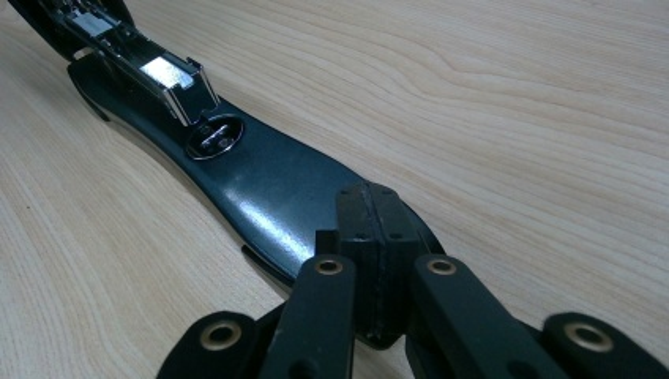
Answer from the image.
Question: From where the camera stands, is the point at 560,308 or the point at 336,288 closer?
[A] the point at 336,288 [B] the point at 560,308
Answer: A

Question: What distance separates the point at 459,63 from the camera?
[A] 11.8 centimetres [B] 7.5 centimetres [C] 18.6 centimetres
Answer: C

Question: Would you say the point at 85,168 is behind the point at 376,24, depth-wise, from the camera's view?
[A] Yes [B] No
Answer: B

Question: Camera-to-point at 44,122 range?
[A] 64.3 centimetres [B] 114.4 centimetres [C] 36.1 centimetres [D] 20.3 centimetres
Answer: D

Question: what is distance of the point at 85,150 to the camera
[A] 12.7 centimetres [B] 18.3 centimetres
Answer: B

